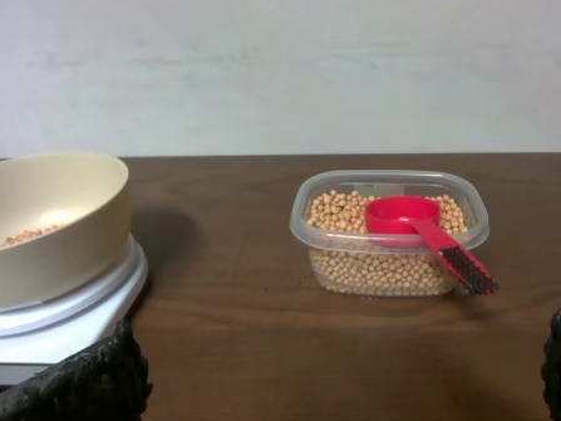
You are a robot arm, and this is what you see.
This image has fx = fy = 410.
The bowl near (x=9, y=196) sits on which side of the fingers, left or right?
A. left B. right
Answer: A
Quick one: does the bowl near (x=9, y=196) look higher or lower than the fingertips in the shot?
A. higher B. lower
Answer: A
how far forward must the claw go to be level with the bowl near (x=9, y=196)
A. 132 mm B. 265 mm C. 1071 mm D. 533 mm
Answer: B
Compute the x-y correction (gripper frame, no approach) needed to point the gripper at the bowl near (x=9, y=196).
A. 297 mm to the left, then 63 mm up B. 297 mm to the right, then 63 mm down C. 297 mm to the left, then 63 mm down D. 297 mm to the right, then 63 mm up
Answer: C
